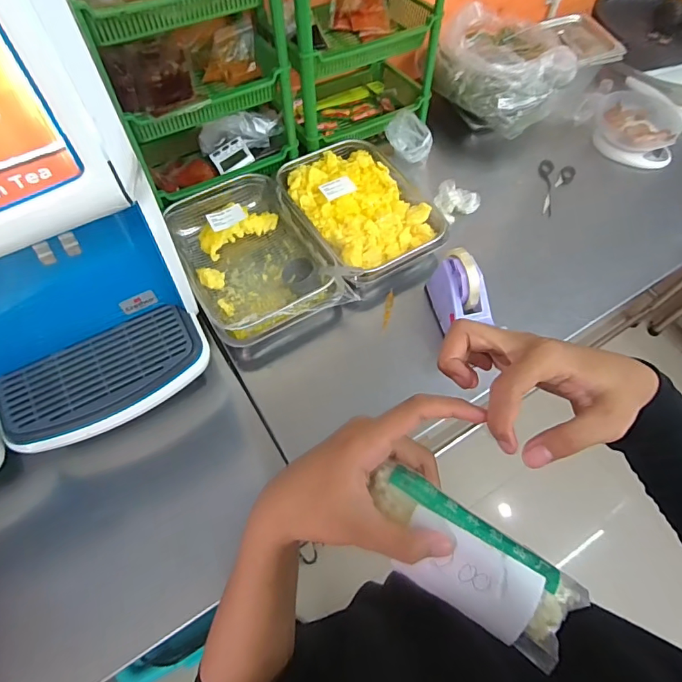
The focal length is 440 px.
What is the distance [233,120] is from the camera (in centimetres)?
79.4

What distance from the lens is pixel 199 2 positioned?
590 mm

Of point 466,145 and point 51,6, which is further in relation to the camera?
point 466,145

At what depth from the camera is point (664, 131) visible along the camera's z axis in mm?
881

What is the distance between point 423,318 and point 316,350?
19.2 cm

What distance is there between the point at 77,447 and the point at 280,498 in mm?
516

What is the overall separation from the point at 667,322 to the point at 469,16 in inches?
53.36

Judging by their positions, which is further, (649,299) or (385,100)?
(649,299)

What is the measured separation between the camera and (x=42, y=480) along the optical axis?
65.8 centimetres

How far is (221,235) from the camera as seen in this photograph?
0.755 m

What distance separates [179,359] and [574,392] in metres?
0.472

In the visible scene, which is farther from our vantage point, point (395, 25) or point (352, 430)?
point (395, 25)

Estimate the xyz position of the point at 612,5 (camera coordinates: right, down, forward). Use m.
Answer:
(0.690, -0.853, 1.110)

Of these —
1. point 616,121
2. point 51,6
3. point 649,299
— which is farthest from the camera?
point 649,299

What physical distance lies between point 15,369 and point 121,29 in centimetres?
47.0

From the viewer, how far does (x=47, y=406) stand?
0.552 meters

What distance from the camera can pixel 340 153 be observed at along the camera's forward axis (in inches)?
33.10

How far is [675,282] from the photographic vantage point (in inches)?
62.23

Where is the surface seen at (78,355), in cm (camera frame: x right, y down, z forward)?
(-34.8, 1.9, 58.1)

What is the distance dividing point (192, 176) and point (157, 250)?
38.4cm

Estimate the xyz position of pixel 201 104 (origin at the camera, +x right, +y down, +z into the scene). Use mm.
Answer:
(-212, -360, 666)

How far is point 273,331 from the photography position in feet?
2.175

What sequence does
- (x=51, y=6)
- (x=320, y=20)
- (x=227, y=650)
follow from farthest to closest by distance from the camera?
(x=320, y=20) > (x=227, y=650) > (x=51, y=6)
